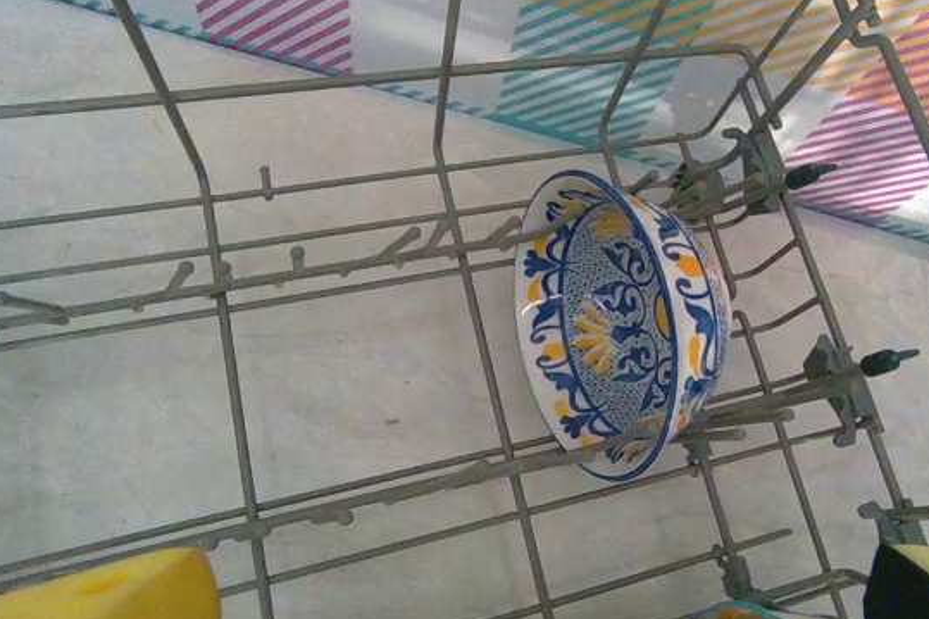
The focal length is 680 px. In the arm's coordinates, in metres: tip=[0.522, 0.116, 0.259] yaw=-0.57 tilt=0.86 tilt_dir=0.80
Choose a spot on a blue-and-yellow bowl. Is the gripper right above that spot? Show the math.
Blue-and-yellow bowl: at (621, 318)
Going straight down, the gripper lands at: (423, 590)
Gap right in the image ≈ 0.080 m
Gap up in the image ≈ 0.118 m
Image right, in the arm's axes = (cos(yaw), sin(yaw)) = (cos(-0.57), sin(-0.57)) = (0.842, -0.540)
Image up, in the arm's axes = (-sin(yaw), cos(yaw)) = (0.540, 0.842)
Move = gap right × image right + gap up × image up = 0.080 × (0.842, -0.540) + 0.118 × (0.540, 0.842) = (0.131, 0.056) m
Target = tip + move = (0.522, 0.116) + (0.131, 0.056) = (0.653, 0.172) m
Length of the move = √(0.131² + 0.056²) = 0.142 m
Lined up (within 0.02 m)? 0.142 ≥ 0.02, so no
